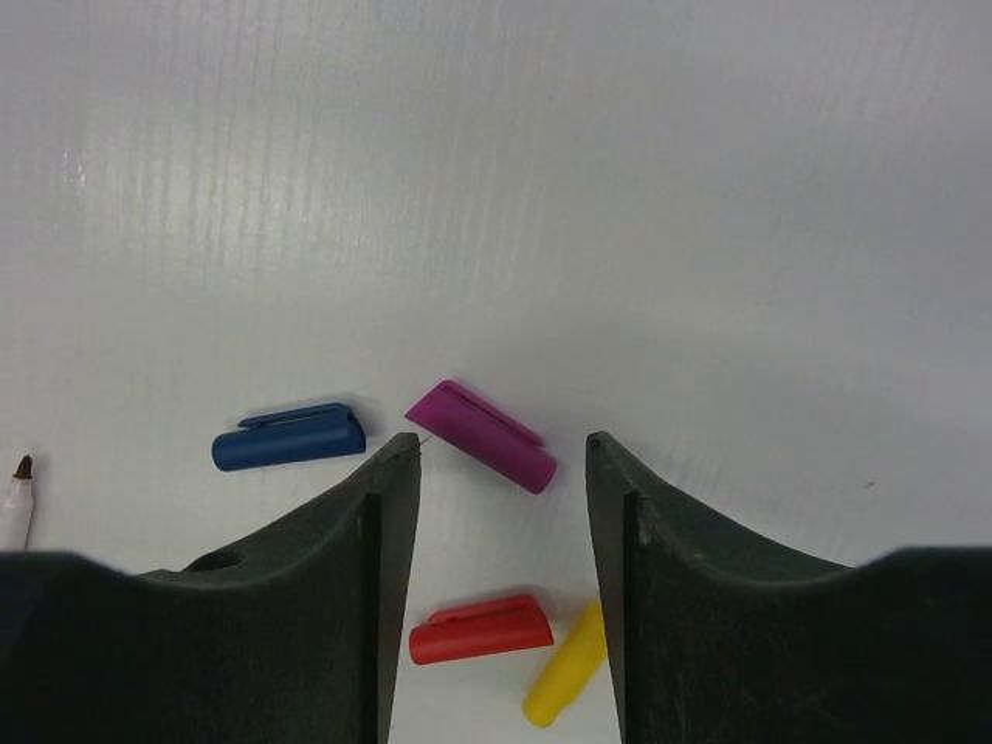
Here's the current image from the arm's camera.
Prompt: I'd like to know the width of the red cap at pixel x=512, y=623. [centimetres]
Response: around 1.4 cm

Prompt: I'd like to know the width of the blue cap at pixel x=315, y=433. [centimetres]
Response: around 1.4 cm

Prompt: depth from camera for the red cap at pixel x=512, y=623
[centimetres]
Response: around 17.4 cm

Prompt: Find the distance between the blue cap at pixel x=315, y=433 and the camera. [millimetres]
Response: around 163 mm

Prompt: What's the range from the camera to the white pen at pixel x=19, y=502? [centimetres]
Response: around 17.7 cm

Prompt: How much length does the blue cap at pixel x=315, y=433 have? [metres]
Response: around 0.042 m

